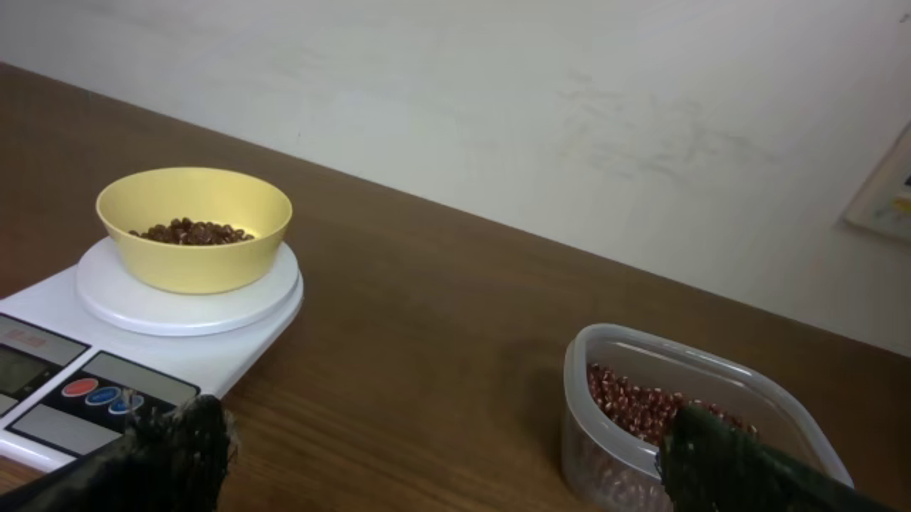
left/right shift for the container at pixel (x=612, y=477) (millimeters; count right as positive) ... 90
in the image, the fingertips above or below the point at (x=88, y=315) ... below
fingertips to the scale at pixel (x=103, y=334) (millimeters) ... 282
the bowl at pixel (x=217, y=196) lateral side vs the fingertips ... left
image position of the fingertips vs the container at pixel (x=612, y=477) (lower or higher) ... higher
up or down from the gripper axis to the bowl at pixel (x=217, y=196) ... down
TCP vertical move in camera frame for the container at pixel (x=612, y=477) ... down
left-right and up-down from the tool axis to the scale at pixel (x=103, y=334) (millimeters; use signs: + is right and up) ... [-214, -90]
